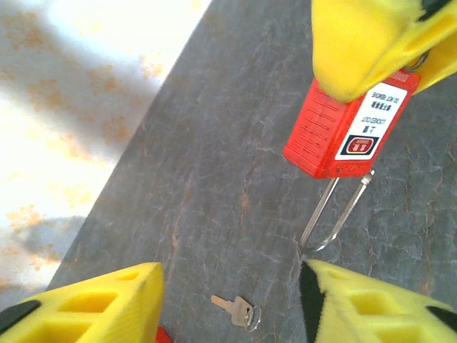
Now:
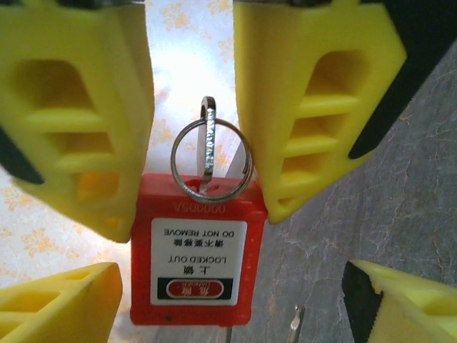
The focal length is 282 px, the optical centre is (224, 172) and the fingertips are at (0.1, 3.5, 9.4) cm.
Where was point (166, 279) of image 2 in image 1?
[352, 136]
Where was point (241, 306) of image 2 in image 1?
[373, 160]
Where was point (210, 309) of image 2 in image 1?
[358, 162]
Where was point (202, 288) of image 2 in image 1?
[363, 145]
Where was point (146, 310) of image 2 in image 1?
[329, 164]
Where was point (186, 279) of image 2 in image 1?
[361, 136]
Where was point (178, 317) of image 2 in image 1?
[342, 169]
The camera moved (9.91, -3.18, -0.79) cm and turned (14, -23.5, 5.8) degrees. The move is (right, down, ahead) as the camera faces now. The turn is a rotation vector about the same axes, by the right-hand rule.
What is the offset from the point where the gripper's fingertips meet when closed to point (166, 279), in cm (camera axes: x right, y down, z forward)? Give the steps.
In image 1: (352, 136)
Lens distortion: small
Without the rotation = (352, 136) rotated by (-14, 23.5, -5.8) degrees = (531, 181)
Shift in x = 531 - 166 = 365 px
Pixels from centre = 531 - 224 = 307 px
Depth = (focal length * move right - pixels from centre * move ahead) / shift = (282 * 9.91 - 307 * (-0.79)) / 365 = (2794.62 - (-242.53)) / 365 = 3037.15 / 365 = 8.3 cm
Right of the camera = (x - centre x) * depth / focal length = (166 - 224) * 8.3 / 282 = -1.7 cm
Down from the camera = (y - centre y) * depth / focal length = (279 - 172) * 8.3 / 282 = 3.1 cm
From the fingertips = (right, down, depth) - fingertips = (-1.7, 3.1, 8.3) - (0.1, 3.5, 9.4) = (-1.8, -0.4, -1.1) cm
Would the fingertips close on that exact spot? yes
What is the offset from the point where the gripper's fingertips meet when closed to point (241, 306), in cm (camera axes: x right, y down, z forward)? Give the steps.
In image 1: (373, 160)
Lens distortion: small
Without the rotation = (373, 160) rotated by (-14, 23.5, -5.8) degrees = (582, 211)
Shift in x = 582 - 241 = 341 px
Pixels from centre = 582 - 224 = 358 px
Depth = (focal length * move right - pixels from centre * move ahead) / shift = (282 * 9.91 - 358 * (-0.79)) / 341 = (2794.62 - (-282.82)) / 341 = 3077.44 / 341 = 9.0 cm
Right of the camera = (x - centre x) * depth / focal length = (241 - 224) * 9.0 / 282 = 0.5 cm
Down from the camera = (y - centre y) * depth / focal length = (306 - 172) * 9.0 / 282 = 4.3 cm
From the fingertips = (right, down, depth) - fingertips = (0.5, 4.3, 9.0) - (0.1, 3.5, 9.4) = (0.4, 0.8, -0.4) cm
Would the fingertips close on that exact spot? yes
